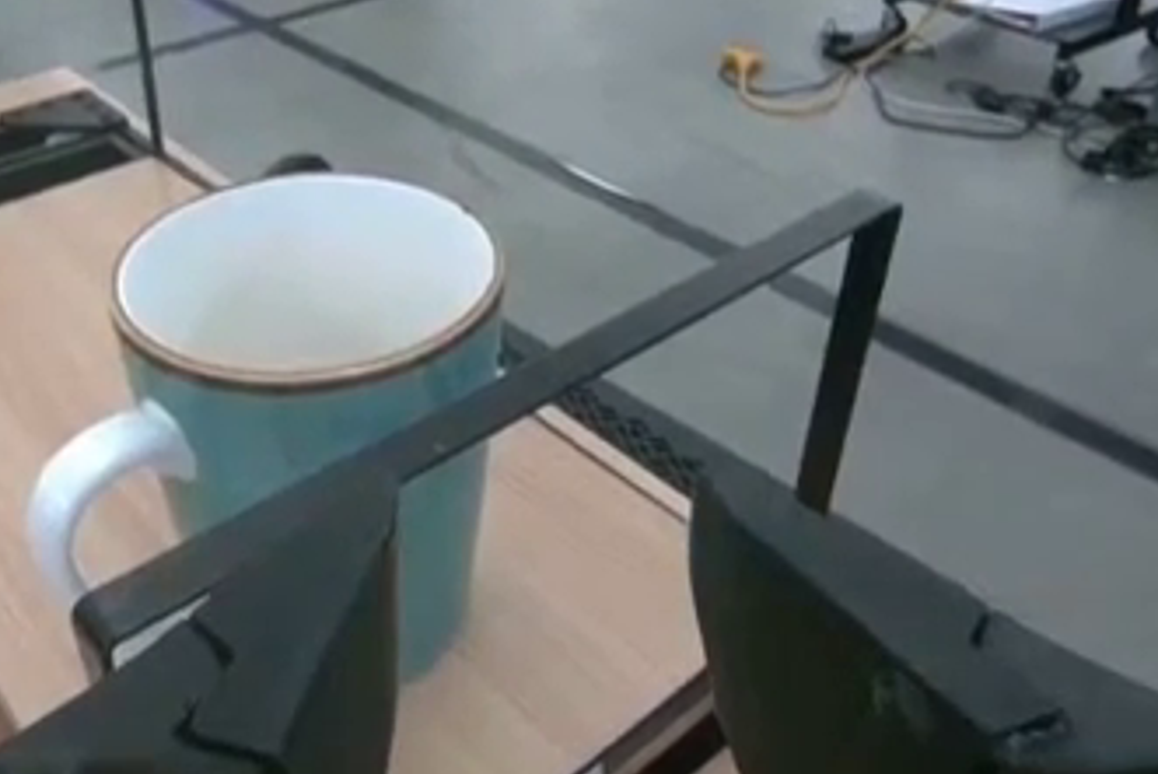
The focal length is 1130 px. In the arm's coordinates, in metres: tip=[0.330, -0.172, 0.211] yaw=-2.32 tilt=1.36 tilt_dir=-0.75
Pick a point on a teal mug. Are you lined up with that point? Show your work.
Teal mug: pixel (306, 316)
Spot straight below the gripper: below the image
Error right in the image ≈ -0.043 m
Error up in the image ≈ 0.151 m
Image right, in the arm's axes = (cos(yaw), sin(yaw)) = (cos(-2.32), sin(-2.32)) = (-0.681, -0.732)
Image up, in the arm's axes = (-sin(yaw), cos(yaw)) = (0.732, -0.681)
Move = error right · image right + error up · image up = -0.043 · (-0.681, -0.732) + 0.151 · (0.732, -0.681) = (0.140, -0.071) m
Target = tip + move = (0.330, -0.172) + (0.140, -0.071) = (0.470, -0.243) m
Distance to move = √(0.140² + (-0.071)²) = 0.157 m
Lined up (within 0.02 m)? 0.157 ≥ 0.02, so no
